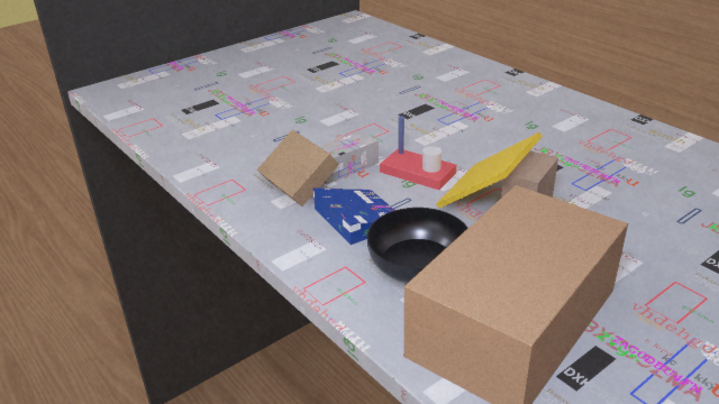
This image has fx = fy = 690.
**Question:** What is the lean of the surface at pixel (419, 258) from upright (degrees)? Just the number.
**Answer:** 90

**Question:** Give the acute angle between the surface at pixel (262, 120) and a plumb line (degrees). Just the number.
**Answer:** 90

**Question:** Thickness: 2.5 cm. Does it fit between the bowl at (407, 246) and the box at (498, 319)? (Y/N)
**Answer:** N

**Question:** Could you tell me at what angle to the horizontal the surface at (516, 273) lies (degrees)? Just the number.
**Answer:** 0

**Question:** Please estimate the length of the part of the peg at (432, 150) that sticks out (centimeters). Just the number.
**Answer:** 2.9

